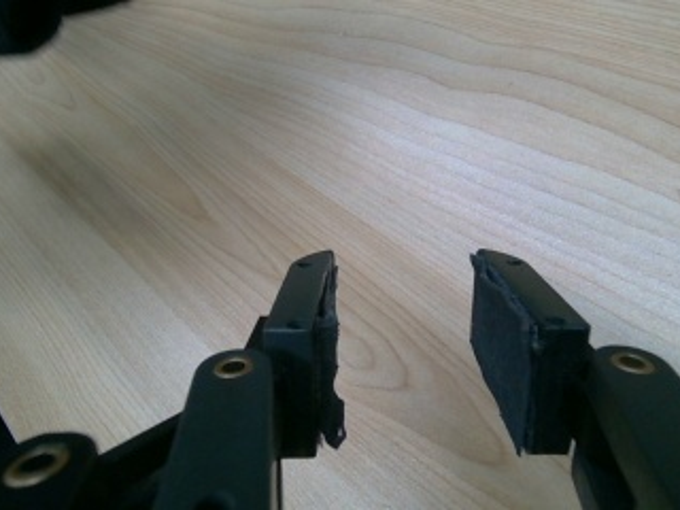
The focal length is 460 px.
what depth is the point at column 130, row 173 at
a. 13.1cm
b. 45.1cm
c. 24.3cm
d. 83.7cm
c
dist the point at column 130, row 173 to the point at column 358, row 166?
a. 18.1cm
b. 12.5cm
b
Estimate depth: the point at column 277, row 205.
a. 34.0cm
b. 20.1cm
b
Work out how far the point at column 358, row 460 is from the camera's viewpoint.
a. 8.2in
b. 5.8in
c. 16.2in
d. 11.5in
b
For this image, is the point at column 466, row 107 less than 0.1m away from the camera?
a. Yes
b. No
b
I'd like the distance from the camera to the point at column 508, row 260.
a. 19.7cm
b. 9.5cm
b
